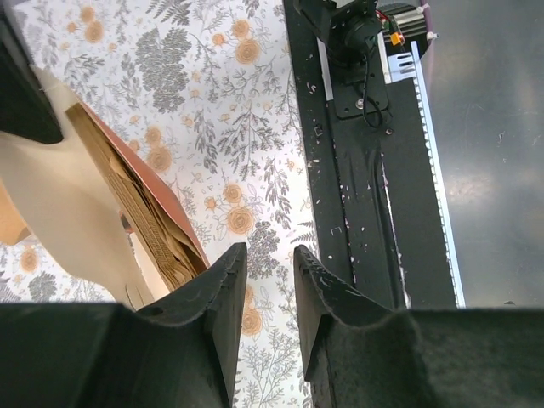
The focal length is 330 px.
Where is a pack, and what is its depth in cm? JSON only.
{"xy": [127, 212], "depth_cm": 19.9}
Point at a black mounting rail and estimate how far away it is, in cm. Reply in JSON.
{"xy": [365, 170], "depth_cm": 44.9}
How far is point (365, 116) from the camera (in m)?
0.448
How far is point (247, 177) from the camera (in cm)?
49.5
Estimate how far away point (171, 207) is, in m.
0.199
